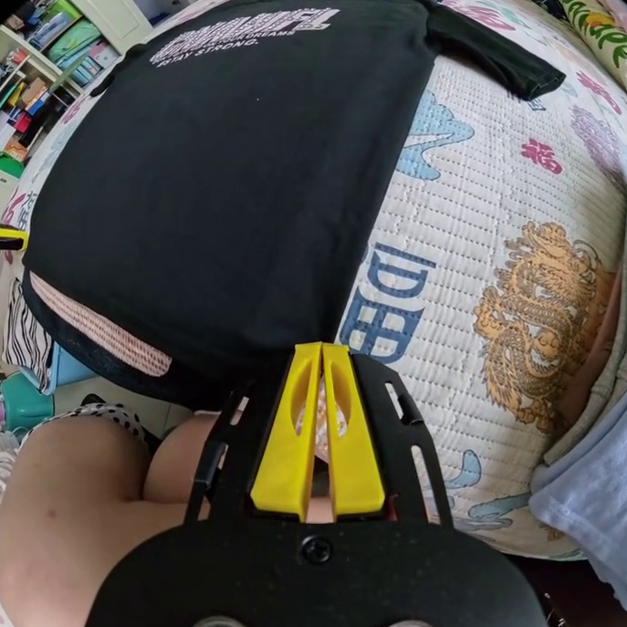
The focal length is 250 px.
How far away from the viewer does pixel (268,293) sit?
33.1 centimeters
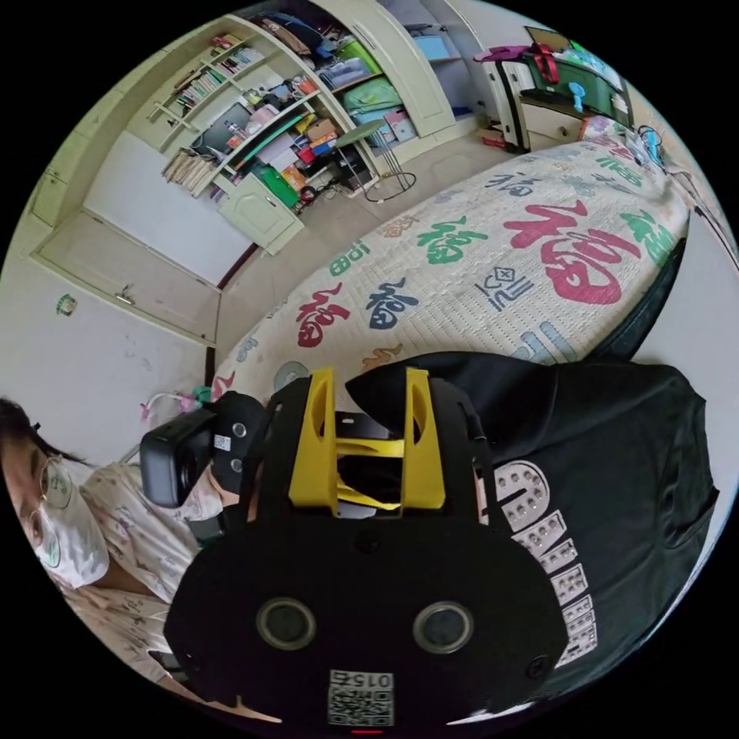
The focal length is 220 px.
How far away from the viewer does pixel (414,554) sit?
4.3 centimeters
